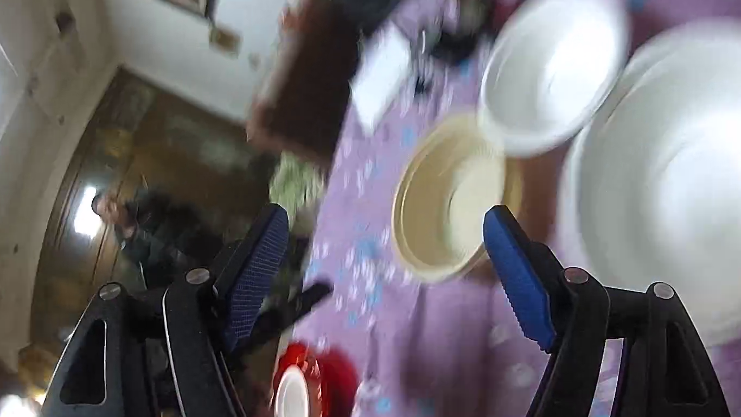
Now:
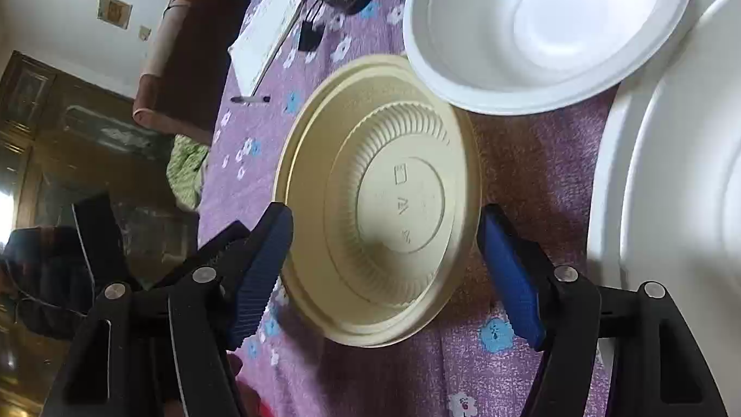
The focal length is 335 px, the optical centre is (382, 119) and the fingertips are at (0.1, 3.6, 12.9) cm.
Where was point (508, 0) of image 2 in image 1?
[545, 80]
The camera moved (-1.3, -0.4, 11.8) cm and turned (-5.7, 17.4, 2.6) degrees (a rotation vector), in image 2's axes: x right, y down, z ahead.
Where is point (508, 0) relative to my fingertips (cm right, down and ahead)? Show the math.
Match in image 1: (545, 80)
Lens distortion: too large to triangulate
Estimated depth: about 15.8 cm
Right of the camera: about 6.6 cm
Down from the camera: about -6.2 cm
From the fingertips = (right, down, depth) - fingertips = (6.6, -6.2, 15.8) - (0.1, 3.6, 12.9) = (6.5, -9.8, 2.9) cm
Between the fingers? no
